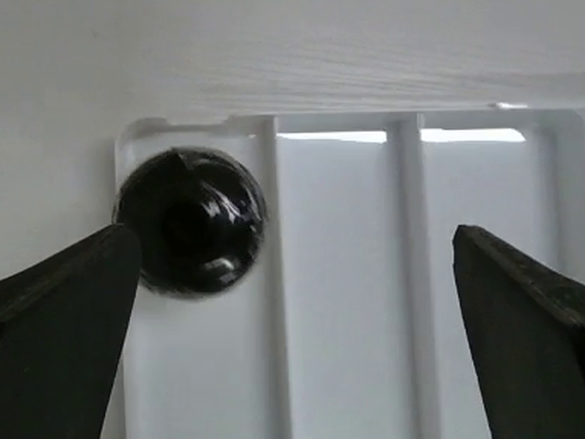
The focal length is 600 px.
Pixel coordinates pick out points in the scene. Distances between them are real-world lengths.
line length pixel (277, 286) to pixel (118, 68) ... 5.9 in
distance pixel (164, 234) to pixel (300, 149) ... 5.8 in
real distance pixel (269, 370) to pixel (92, 54) ... 7.9 in
estimated depth of pixel (164, 234) ... 8.3 in
lens-to-pixel (92, 54) distance ... 12.9 in
pixel (400, 377) distance from viewpoint ... 13.8 in
depth at pixel (277, 286) ... 13.3 in
